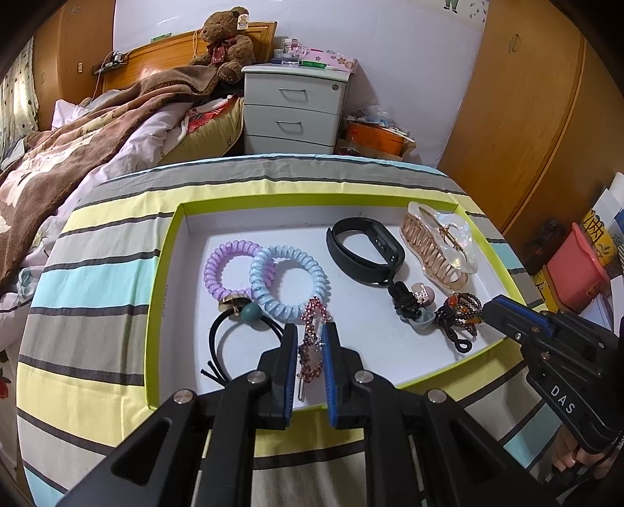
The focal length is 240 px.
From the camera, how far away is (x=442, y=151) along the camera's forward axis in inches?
45.62

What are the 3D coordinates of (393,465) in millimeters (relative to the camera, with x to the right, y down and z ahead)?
(21, 48, 41)

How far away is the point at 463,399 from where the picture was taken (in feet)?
0.42

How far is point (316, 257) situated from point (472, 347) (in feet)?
0.49

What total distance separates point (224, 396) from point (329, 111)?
3.100ft

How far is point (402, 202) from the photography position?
21.3 cm

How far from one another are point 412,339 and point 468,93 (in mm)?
1381

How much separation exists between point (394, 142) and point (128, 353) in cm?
124.0

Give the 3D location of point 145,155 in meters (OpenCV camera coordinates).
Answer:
(-0.389, -0.271, 0.429)

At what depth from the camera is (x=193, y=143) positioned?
25.16 inches

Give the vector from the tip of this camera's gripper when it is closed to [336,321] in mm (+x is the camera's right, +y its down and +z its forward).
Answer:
(19, 0, 25)

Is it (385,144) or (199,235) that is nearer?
(199,235)

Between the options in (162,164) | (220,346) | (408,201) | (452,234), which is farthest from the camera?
(162,164)

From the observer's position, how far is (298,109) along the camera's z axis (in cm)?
77.2

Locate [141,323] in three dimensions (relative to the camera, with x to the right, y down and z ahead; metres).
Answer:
(-0.116, 0.038, 0.134)

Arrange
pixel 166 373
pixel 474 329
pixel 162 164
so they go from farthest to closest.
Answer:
pixel 162 164
pixel 474 329
pixel 166 373

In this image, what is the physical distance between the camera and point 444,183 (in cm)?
32.7

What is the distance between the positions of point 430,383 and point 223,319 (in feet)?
0.47

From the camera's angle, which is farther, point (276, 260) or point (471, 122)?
point (471, 122)

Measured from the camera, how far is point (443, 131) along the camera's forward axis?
1060 mm

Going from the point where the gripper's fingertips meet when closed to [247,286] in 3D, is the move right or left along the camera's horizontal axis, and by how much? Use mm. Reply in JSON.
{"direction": "left", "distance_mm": 42}

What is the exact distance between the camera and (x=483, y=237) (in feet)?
0.64

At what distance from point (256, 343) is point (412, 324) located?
0.348 feet

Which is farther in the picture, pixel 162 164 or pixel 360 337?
pixel 162 164

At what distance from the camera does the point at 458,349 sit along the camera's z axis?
0.473 feet

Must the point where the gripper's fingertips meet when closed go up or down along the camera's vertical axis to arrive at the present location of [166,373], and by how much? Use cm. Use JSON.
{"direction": "down", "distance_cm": 2.3}

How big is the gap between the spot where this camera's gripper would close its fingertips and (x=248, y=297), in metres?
0.04
